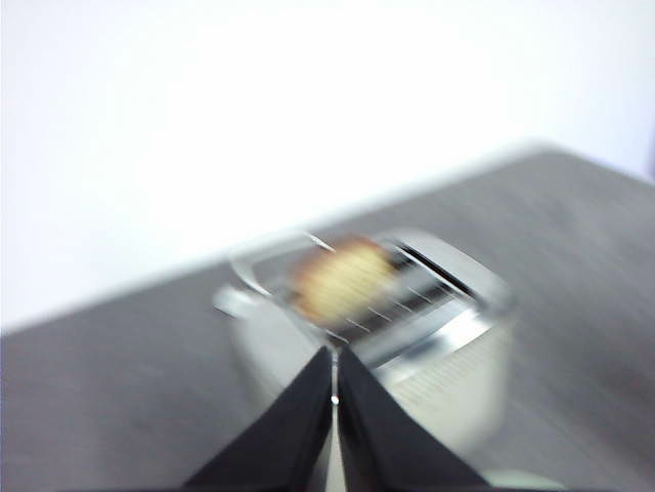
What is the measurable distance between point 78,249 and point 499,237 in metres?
0.697

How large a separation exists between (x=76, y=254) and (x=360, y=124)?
20.59 inches

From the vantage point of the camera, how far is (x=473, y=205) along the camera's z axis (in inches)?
36.81

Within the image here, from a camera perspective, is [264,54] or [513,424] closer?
[513,424]

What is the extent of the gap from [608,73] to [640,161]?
1.157 ft

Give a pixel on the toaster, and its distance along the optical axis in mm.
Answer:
(450, 359), 410 mm

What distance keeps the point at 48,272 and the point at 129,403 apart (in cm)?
26.1

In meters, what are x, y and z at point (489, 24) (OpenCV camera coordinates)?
(0.294, -0.423, 0.890)

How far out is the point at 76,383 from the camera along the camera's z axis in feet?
1.998

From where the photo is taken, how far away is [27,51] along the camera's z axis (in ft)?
1.843

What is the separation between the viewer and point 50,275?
2.300ft

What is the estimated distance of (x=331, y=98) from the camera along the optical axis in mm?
804

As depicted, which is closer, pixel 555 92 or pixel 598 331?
pixel 598 331

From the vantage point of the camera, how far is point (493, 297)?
0.433 metres

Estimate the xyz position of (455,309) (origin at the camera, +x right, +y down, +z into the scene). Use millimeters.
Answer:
(110, 57, 422)

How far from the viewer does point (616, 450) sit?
492 mm

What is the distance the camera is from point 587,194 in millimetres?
947

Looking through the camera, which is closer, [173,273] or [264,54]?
[264,54]
